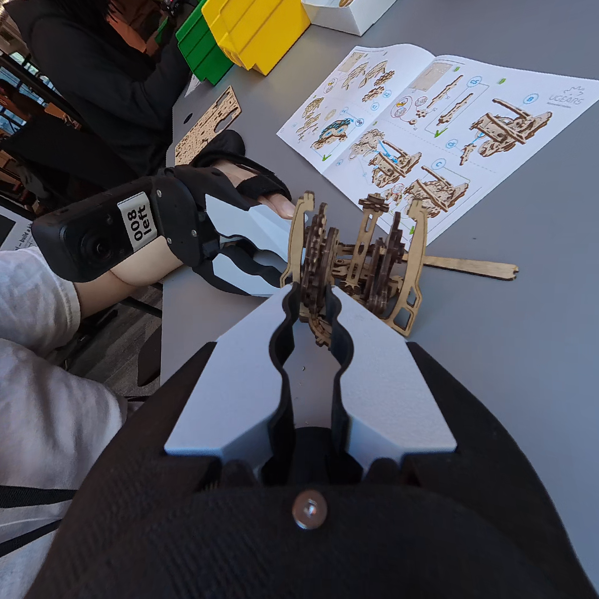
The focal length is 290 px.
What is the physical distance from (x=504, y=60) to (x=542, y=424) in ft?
0.837

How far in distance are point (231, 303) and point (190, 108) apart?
767 mm

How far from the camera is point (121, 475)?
60mm

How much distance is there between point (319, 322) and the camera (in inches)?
6.39

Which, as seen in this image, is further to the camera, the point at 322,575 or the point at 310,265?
the point at 310,265

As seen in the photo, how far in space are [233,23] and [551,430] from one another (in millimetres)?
616

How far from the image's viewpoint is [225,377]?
82 mm

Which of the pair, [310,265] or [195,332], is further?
[195,332]

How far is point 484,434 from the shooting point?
6.3 centimetres

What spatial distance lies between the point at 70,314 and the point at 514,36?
0.541 meters

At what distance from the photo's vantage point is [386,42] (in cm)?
32.5

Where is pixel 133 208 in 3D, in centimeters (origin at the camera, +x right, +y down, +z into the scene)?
(-12.4, -6.8, 22.7)

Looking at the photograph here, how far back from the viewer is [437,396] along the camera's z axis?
73 mm

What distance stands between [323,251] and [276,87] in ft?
1.499

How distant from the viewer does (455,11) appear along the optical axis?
274 mm

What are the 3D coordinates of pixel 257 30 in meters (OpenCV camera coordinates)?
(-0.064, -0.421, 0.471)

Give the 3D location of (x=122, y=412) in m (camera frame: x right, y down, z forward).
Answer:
(-0.217, 0.140, 0.363)

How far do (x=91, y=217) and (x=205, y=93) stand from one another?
0.761 metres

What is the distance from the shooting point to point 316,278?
141 mm

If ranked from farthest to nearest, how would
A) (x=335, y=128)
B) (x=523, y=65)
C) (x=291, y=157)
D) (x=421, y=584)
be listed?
(x=291, y=157) → (x=335, y=128) → (x=523, y=65) → (x=421, y=584)

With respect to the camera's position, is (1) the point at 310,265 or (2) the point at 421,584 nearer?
(2) the point at 421,584

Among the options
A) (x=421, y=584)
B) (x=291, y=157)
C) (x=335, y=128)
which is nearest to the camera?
(x=421, y=584)

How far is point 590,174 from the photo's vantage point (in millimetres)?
146
